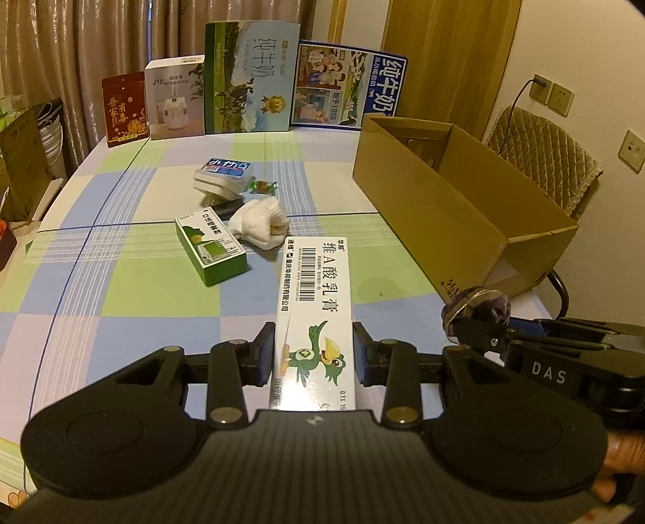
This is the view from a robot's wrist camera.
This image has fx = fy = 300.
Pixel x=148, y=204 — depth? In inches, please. The depth is 16.9 in.
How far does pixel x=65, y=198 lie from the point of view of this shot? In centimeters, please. About 41.3 cm from the camera.
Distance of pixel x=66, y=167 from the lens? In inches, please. Around 46.6 in.
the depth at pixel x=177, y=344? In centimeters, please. It's about 27.2 cm away.
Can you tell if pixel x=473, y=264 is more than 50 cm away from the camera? no
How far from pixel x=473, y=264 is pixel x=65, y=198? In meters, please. Somewhere around 0.661 m.
